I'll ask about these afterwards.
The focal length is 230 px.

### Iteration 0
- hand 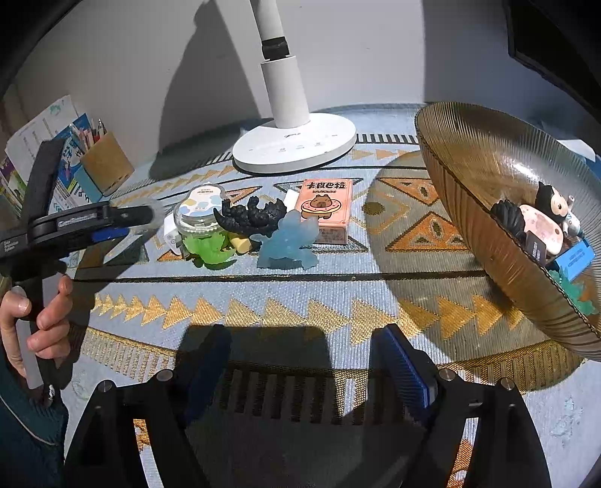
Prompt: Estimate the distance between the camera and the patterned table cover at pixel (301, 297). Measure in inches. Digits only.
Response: 5.6

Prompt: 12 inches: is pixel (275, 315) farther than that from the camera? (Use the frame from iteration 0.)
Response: nope


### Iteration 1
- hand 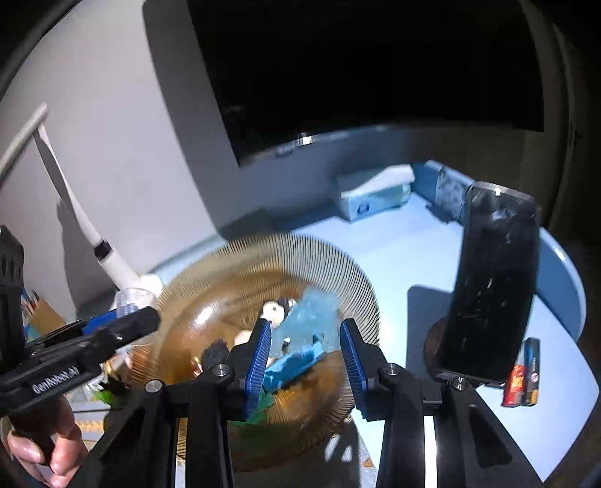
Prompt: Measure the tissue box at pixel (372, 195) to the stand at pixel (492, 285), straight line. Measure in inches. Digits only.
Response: 10.9

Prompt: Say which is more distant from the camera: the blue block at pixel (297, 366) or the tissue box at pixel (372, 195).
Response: tissue box

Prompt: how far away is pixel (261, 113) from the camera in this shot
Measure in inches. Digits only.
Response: 9.2

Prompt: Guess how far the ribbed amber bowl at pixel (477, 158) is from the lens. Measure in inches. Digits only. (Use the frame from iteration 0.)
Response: 6.7

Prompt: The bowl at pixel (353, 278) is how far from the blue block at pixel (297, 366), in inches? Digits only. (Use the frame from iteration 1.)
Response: 4.1

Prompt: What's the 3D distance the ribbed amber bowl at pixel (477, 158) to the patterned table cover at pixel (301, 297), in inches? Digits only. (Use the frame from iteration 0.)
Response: 9.0

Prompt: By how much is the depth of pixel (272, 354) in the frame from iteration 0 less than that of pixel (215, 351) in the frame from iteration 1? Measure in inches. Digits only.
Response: 4.4

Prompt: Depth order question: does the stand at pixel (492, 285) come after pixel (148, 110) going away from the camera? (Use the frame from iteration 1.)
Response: nope

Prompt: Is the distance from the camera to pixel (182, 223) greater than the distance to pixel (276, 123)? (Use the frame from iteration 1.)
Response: yep

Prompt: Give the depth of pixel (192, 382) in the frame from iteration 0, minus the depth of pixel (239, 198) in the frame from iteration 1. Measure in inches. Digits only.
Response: -13.3

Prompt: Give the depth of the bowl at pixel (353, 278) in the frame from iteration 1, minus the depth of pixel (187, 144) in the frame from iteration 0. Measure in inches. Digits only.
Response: -5.1

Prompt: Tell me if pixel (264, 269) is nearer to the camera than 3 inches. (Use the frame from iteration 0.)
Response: nope

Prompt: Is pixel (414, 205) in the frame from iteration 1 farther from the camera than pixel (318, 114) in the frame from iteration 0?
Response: yep

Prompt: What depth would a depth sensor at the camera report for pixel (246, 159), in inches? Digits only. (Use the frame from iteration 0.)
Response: 9.2

